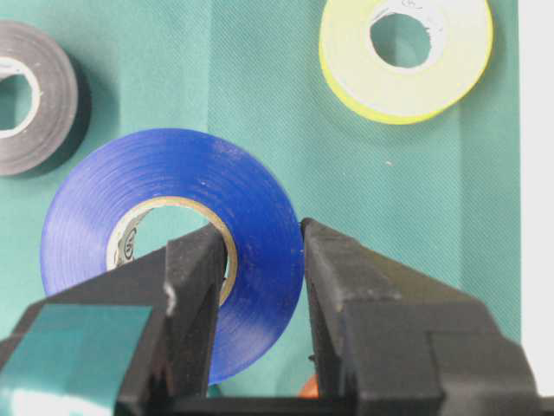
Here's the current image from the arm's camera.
**Estimate the distance from the camera to the surface at [54, 315].**
8.4 cm

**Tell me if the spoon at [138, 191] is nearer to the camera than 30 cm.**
This photo doesn't show any spoon.

**Point to the blue tape roll.**
[264, 234]

